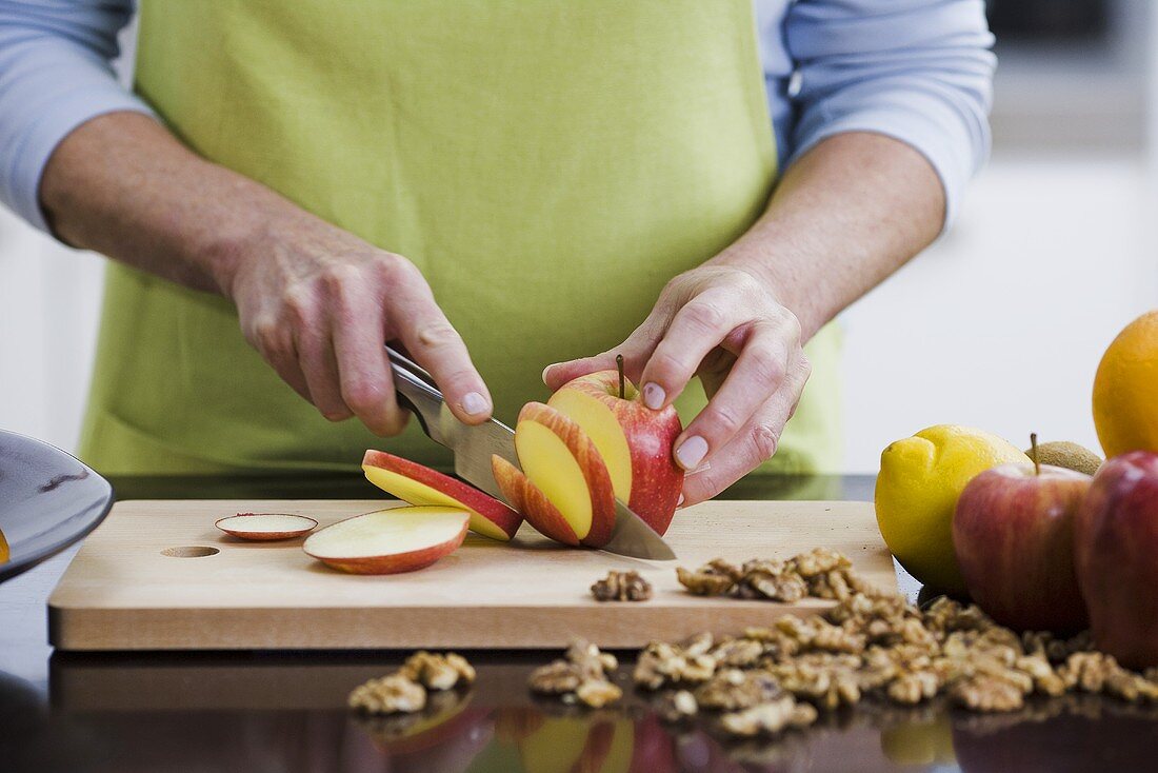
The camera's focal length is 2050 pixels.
Prompt: How wide do my fingers need to spread to hold the kitchen knife @ (499,444)? (in millimetres)
Response: 33 mm, roughly.

Prompt: How long is it, the wooden cutting board @ (431,603)? (in millimetres)
Response: 365 mm, roughly.

Prompt: What's the biggest dimension of the apple slice @ (390,540)? (in millimetres)
Response: 74 mm or so.

Prompt: depth from camera for the yellow lemon @ (933,495)
(in millimetres)
Response: The depth is 926 mm.

